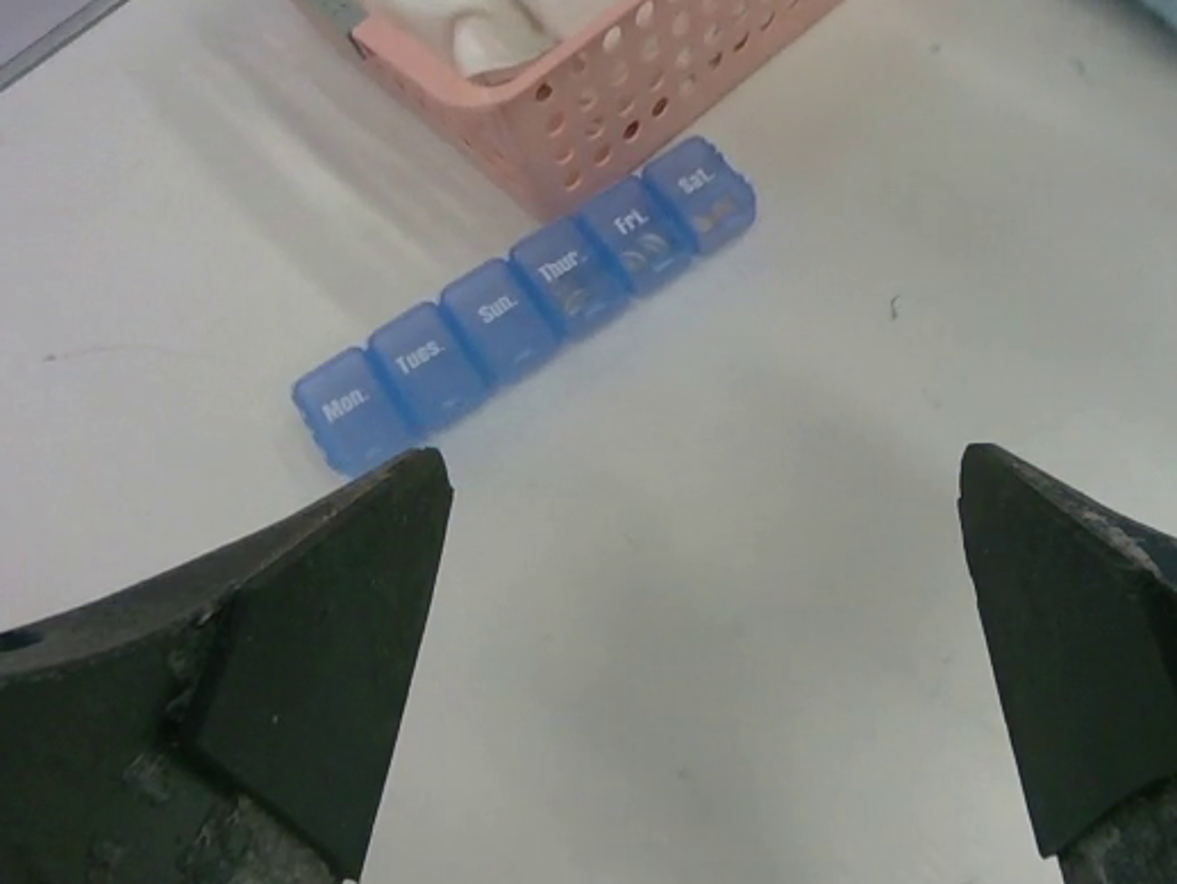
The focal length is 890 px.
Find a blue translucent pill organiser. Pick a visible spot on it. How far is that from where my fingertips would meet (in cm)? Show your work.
Where the fingertips would meet: at (699, 465), depth ≈ 14.9 cm
Blue translucent pill organiser: at (571, 278), depth ≈ 30.6 cm
Ahead = object depth − fingertip depth = 30.6 − 14.9 = 15.7 cm
Right of the fingertips ≈ -4.7 cm
Down from the fingertips ≈ -4.4 cm
Total distance = √(ahead² + right² + down²) = √(15.7² + (-4.7)² + (-4.4)²) = 17.0 cm
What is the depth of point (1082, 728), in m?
0.099
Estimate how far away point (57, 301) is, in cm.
34.6
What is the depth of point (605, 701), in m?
0.261
